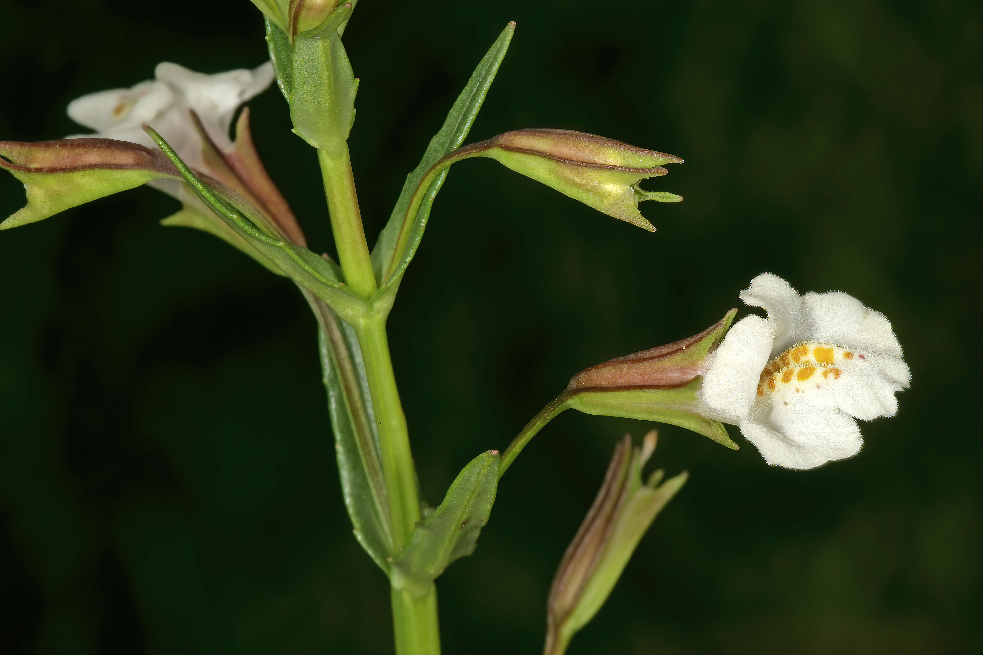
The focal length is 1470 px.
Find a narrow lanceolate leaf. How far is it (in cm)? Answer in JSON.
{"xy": [355, 433], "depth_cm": 5.8}
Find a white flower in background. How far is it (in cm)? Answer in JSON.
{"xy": [190, 142], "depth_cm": 6.2}
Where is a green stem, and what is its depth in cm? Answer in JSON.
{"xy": [390, 428], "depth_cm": 5.5}
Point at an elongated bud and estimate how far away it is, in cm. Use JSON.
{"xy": [585, 168], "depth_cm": 5.3}
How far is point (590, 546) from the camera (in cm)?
6.5
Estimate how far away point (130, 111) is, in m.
0.061
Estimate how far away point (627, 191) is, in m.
0.052
